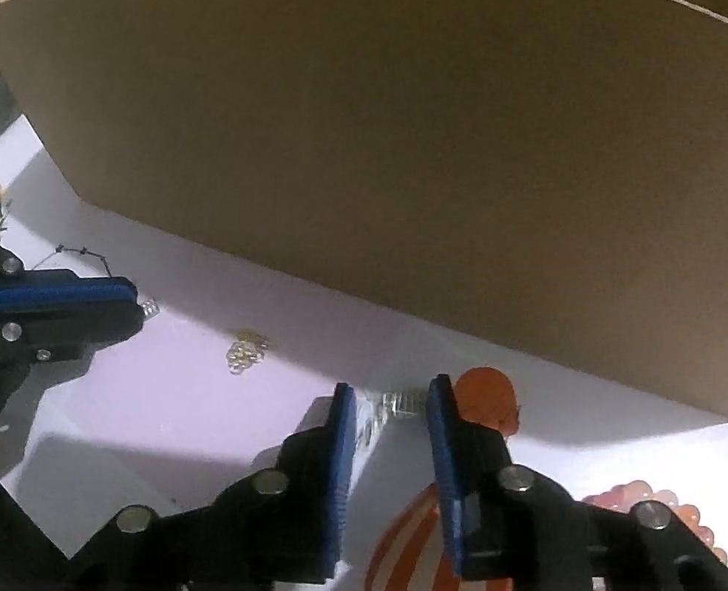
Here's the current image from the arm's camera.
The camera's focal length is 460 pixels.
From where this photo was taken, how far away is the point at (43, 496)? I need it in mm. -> 121 mm
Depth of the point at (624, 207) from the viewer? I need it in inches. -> 2.7 in
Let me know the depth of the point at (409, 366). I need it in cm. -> 13.7 cm
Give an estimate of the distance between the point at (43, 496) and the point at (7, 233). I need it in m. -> 0.147 m
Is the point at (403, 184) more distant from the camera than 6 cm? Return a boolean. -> True
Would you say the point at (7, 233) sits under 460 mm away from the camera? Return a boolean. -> True
